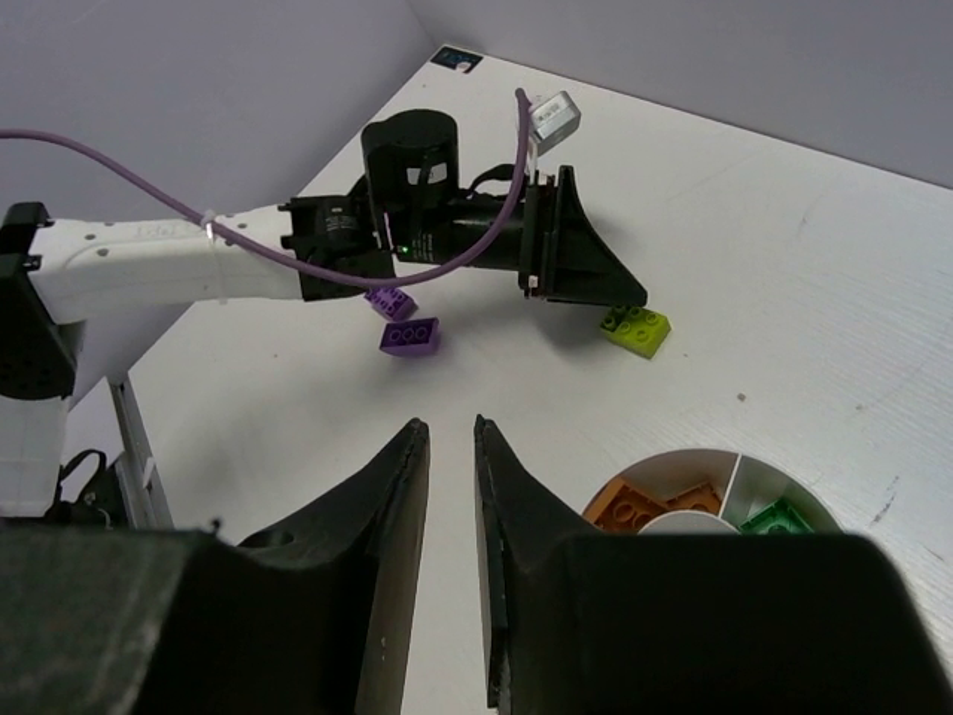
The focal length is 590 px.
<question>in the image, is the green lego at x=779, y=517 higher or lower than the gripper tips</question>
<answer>In the image, the green lego at x=779, y=517 appears lower than the gripper tips.</answer>
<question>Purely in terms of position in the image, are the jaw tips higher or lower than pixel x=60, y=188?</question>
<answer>In the image, the jaw tips appear lower than pixel x=60, y=188.</answer>
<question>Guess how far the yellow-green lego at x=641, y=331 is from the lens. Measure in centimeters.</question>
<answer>47.4 cm from the camera.</answer>
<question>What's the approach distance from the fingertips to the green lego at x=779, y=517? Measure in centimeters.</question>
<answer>6.0 cm forward.</answer>
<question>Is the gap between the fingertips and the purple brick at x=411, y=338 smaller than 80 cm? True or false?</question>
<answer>true</answer>
